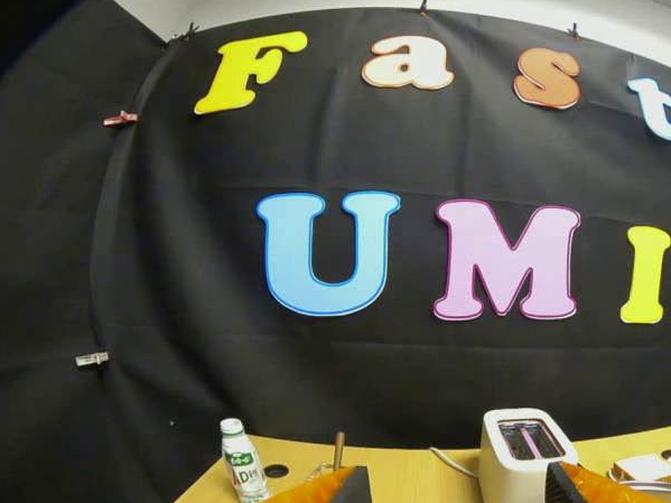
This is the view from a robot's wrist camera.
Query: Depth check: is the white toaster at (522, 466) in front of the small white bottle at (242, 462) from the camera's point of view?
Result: yep
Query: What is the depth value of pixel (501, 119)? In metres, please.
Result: 0.811 m
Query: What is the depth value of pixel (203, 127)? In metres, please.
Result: 0.933 m
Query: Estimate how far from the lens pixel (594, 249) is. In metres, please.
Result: 0.720 m
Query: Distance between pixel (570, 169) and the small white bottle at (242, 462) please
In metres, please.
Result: 1.021 m
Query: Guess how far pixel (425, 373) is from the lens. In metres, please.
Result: 0.784 m
